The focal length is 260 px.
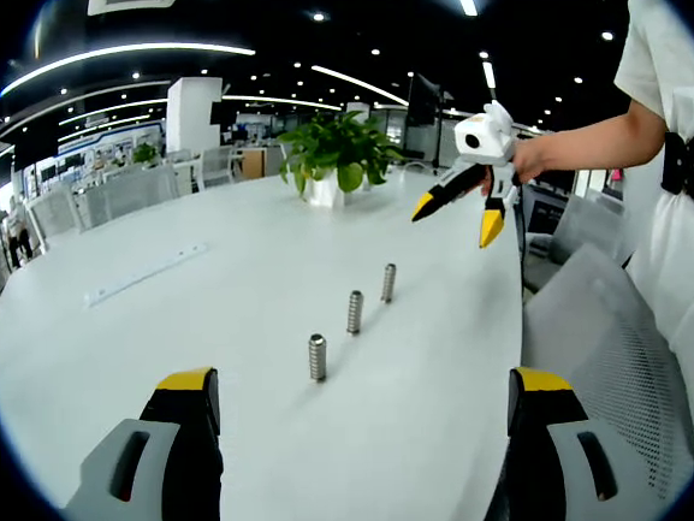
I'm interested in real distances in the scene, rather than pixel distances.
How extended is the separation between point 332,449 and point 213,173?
3.17 meters

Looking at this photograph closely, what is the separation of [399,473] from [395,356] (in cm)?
13.5

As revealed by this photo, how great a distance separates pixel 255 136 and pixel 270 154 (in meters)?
2.23

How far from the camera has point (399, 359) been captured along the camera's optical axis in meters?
0.26

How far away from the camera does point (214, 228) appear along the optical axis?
0.58 meters

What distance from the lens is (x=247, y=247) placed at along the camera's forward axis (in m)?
0.49

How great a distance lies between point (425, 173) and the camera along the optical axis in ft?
5.67

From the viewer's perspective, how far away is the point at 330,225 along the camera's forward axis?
0.62 metres

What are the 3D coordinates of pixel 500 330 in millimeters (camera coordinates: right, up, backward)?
(217, -99, -304)

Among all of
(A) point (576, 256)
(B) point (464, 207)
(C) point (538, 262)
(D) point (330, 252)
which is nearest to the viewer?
(A) point (576, 256)

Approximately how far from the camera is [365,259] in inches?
18.62

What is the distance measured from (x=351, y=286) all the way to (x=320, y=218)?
0.33m

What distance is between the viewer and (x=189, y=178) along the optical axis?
2.36m

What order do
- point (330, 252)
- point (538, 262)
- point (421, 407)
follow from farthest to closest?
point (538, 262) > point (330, 252) > point (421, 407)

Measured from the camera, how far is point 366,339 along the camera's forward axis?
0.29 m

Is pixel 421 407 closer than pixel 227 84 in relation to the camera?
Yes

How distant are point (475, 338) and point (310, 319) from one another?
21.7 centimetres

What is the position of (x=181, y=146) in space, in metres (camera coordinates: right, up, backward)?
(-3.557, 2.423, -4.179)

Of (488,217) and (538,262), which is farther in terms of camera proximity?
(538,262)

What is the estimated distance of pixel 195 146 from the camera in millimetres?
4465

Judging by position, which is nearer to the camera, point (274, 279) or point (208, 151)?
point (274, 279)

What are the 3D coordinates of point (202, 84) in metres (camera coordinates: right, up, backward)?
(-3.276, 3.910, -3.993)

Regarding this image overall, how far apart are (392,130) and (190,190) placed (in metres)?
4.39
